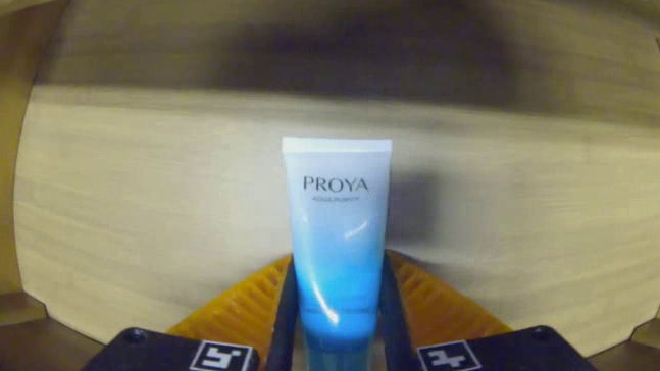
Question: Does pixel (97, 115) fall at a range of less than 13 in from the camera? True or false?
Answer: true

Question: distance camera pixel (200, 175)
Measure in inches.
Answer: 6 in

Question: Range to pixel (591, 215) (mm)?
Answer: 140 mm

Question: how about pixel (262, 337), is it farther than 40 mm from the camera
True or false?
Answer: true

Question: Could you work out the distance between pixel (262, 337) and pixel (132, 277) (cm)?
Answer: 11 cm

